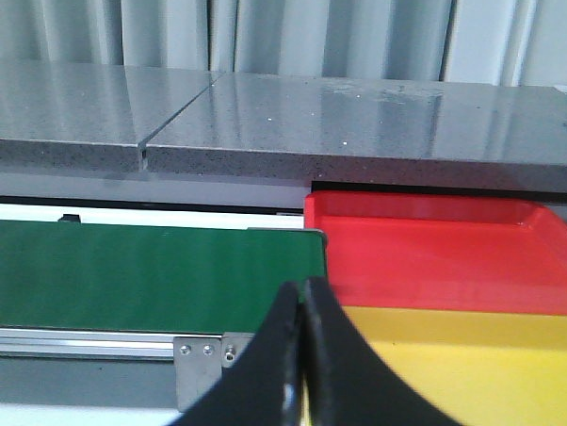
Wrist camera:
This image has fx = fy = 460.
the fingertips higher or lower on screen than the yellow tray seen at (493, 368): Higher
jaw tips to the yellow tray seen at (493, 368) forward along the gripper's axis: 0.214 m
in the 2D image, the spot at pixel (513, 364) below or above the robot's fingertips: Below
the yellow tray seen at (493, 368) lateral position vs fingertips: Right: 0.156 m
